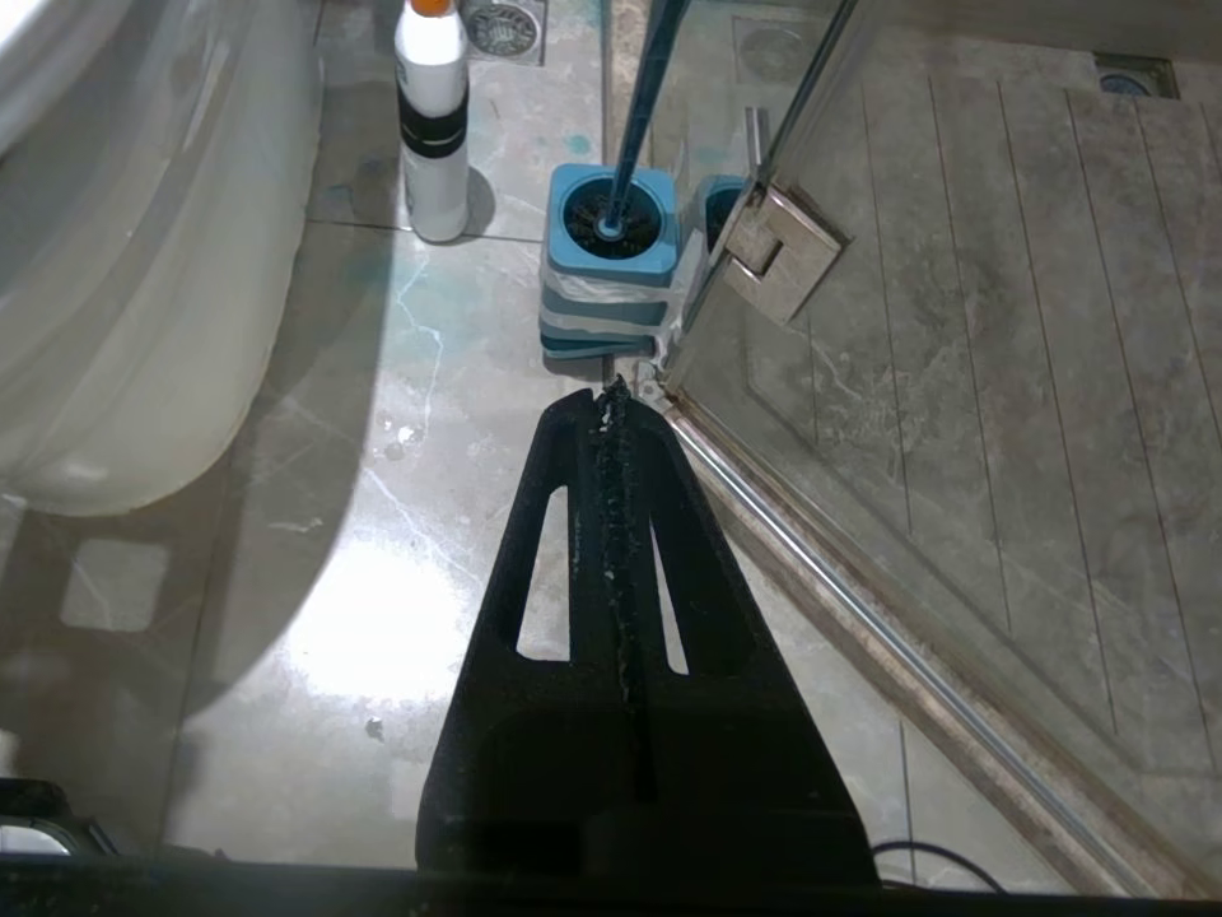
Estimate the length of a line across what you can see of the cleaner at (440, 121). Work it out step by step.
Real size ≈ 5.6 cm
Edges: (399, 123), (467, 120)
Size in the image = √((467 − 399)² + (123 − 120)²) = 68 px
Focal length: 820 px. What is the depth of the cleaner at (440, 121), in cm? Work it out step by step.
Distance from the camera = focal length × real size / size in the image = 820 × 5.6 / 68 = 67.5 cm
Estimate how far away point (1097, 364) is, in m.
0.405
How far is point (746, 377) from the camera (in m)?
0.611
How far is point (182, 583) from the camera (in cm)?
69.7
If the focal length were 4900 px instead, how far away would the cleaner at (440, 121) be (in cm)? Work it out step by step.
Distance from the camera = focal length × real size / size in the image = 4900 × 5.6 / 68 = 403.5 cm
